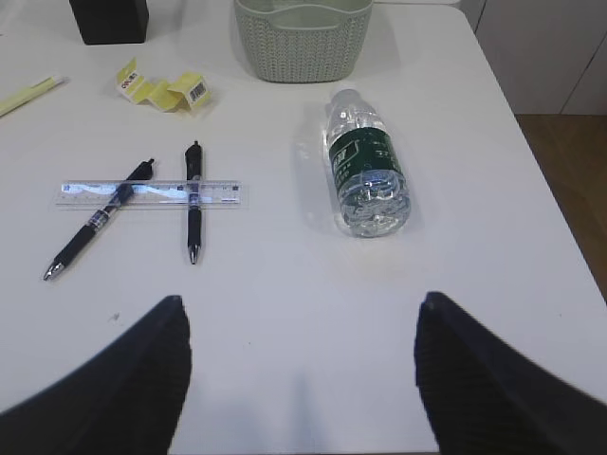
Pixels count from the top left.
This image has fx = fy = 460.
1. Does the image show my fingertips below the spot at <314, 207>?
Yes.
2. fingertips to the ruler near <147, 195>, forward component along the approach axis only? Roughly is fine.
30 centimetres ahead.
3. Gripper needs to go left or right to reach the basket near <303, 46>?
Hmm, right.
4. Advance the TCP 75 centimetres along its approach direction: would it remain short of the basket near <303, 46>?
no
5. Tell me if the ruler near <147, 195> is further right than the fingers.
no
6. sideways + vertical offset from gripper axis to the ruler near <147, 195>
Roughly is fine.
You'd move 14 centimetres to the left and 9 centimetres down.
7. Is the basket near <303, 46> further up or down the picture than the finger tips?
The basket near <303, 46> is further up in the picture.
